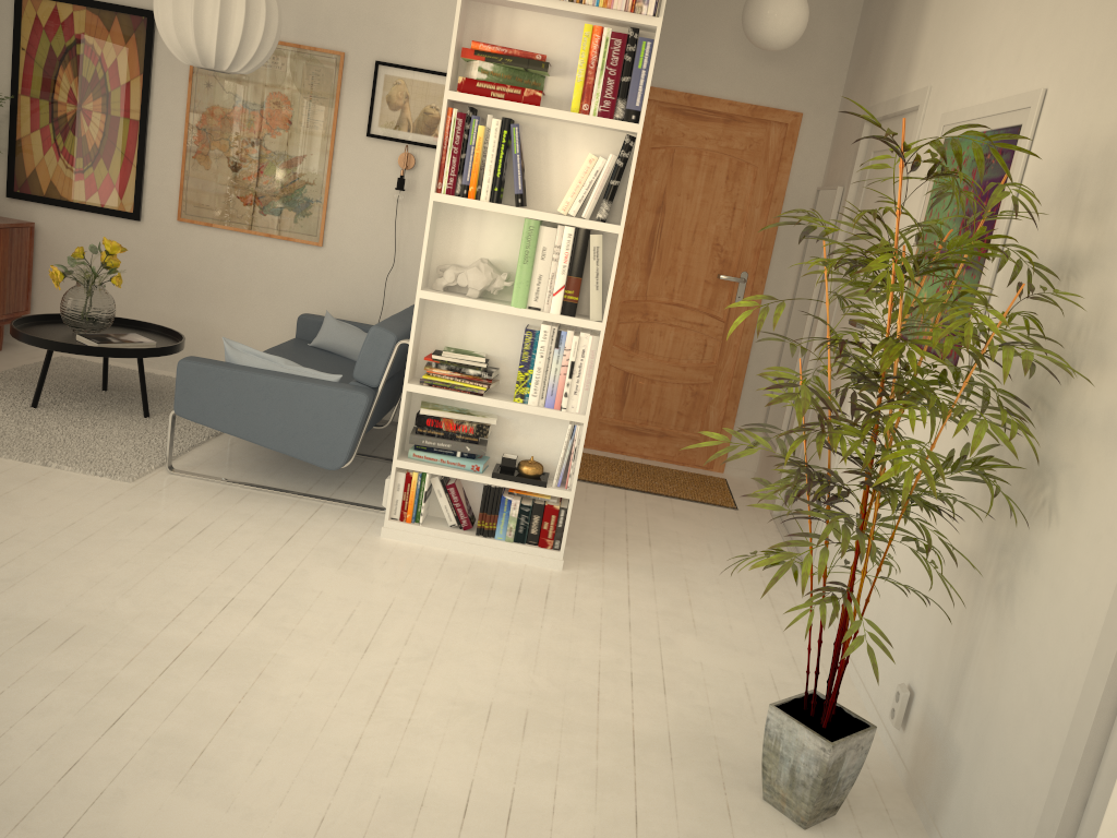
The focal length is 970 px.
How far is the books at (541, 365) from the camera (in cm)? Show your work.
Edges: (549, 324), (535, 406)
True size ~ 32.0 cm
Size in pixels = sqrt((549 - 535)**2 + (406 - 324)**2) = 83 px
Depth = focal length * true size / size in pixels = 970 * 32.0 / 83 = 374.0 cm
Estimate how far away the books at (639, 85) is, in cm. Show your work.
Edges: (647, 39), (631, 122)
True size ~ 30.6 cm
Size in pixels = sqrt((647 - 631)**2 + (122 - 39)**2) = 85 px
Depth = focal length * true size / size in pixels = 970 * 30.6 / 85 = 349.2 cm
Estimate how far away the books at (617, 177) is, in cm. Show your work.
Edges: (632, 135), (599, 221)
True size ~ 33.9 cm
Size in pixels = sqrt((632 - 599)**2 + (221 - 135)**2) = 92 px
Depth = focal length * true size / size in pixels = 970 * 33.9 / 92 = 357.4 cm
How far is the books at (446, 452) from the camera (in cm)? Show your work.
Edges: (412, 445), (482, 456)
True size ~ 28.0 cm
Size in pixels = sqrt((482 - 412)**2 + (456 - 445)**2) = 71 px
Depth = focal length * true size / size in pixels = 970 * 28.0 / 71 = 382.5 cm
